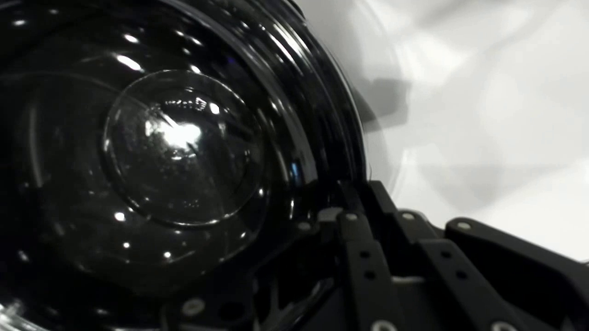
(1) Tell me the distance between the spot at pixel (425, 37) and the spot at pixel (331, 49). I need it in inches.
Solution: About 2.5 inches apart.
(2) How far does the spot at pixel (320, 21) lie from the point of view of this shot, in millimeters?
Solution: I'd say 233 millimeters.
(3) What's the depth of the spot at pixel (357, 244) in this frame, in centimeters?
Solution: It's roughly 10.3 centimeters from the lens.
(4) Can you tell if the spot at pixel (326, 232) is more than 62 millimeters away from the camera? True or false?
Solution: True
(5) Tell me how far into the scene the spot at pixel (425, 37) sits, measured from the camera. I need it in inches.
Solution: Looks like 9.0 inches.
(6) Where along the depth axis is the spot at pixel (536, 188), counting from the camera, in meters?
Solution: I'd estimate 0.255 meters.
